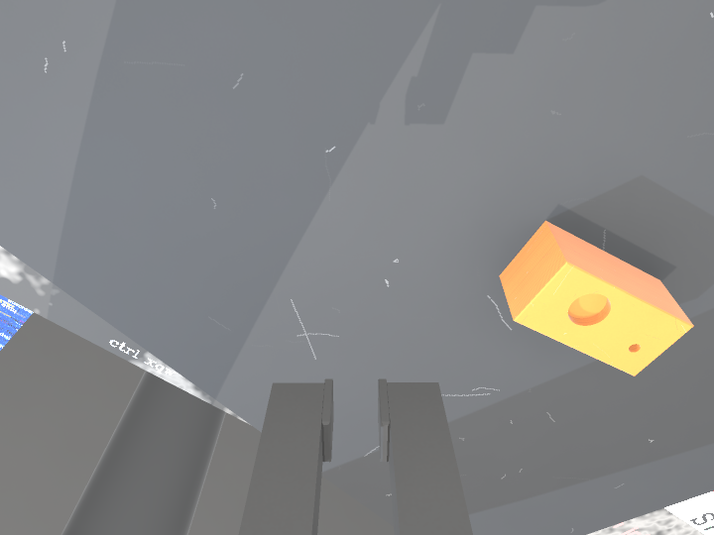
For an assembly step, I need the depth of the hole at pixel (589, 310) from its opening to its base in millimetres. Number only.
5
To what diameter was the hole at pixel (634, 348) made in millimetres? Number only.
5
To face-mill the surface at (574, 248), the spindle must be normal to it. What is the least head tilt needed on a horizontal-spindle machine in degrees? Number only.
0
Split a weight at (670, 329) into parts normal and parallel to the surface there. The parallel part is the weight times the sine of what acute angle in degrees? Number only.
0
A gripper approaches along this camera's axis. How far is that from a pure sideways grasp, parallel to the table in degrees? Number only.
56
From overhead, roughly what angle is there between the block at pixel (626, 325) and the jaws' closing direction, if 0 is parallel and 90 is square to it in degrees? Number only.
27
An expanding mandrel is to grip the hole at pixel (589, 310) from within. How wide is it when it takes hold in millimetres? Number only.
16
